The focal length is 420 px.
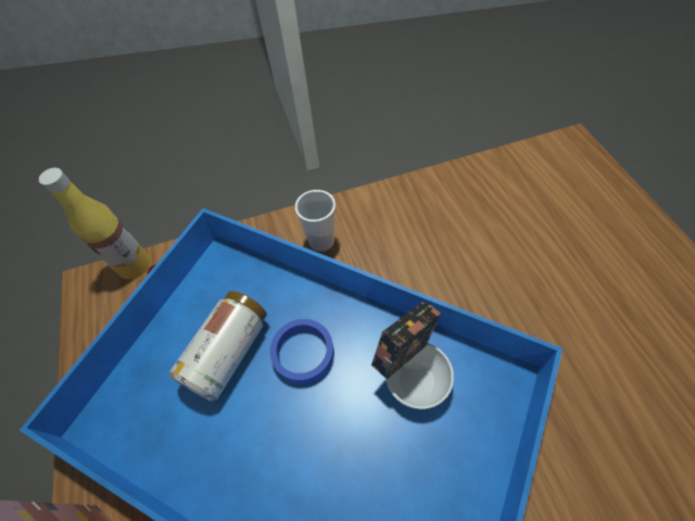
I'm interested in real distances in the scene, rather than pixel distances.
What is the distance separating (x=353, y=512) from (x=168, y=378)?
13.11 inches

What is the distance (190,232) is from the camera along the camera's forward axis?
0.71 m

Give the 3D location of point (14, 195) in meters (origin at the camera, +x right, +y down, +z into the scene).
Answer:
(-1.639, -0.318, 2.066)

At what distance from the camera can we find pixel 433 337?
0.66m

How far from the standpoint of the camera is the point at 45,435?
558 mm

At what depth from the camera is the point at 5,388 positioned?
1.55 meters

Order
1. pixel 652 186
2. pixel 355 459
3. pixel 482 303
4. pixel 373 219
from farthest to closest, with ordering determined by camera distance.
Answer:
1. pixel 652 186
2. pixel 373 219
3. pixel 482 303
4. pixel 355 459

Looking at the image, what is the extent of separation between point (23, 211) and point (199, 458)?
203.0 centimetres

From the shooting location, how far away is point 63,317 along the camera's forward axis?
0.71 metres

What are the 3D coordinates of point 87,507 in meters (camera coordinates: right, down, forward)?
(-0.331, 0.315, 0.534)

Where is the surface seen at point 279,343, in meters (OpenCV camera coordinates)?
(-0.105, 0.128, 0.648)

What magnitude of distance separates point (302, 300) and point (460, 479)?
1.146ft

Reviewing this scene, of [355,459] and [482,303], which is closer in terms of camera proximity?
[355,459]

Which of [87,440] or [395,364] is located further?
[87,440]

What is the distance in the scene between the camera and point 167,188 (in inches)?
80.26

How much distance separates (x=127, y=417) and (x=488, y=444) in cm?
51.6

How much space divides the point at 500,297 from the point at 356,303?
23.5 centimetres

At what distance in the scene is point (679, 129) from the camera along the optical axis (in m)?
2.07

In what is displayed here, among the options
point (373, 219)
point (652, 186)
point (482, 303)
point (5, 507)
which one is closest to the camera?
point (5, 507)

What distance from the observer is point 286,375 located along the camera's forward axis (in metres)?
0.61

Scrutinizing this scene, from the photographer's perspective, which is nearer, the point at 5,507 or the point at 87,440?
the point at 5,507

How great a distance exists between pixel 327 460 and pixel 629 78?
264.4 centimetres

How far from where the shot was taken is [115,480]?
0.53m
